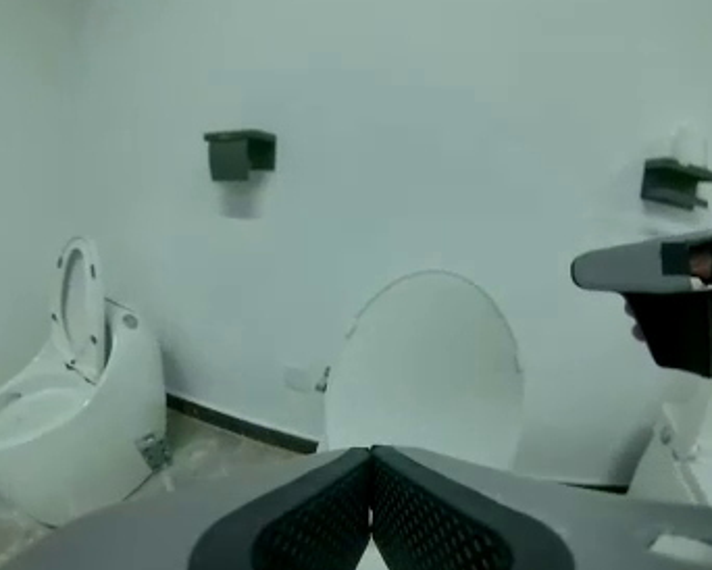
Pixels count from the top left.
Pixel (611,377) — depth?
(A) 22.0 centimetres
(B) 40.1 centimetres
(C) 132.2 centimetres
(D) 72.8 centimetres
D

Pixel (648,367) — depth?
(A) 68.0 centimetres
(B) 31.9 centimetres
A

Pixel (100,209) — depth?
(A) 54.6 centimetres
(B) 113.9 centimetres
B

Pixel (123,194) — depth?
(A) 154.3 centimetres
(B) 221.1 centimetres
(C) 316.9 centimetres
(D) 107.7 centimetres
D

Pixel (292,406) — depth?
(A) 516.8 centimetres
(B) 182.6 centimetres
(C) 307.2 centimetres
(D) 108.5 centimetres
D

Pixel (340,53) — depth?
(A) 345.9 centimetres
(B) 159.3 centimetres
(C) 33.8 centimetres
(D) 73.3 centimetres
D

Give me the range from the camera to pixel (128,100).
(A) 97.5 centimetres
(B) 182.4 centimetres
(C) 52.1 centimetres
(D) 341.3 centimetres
A

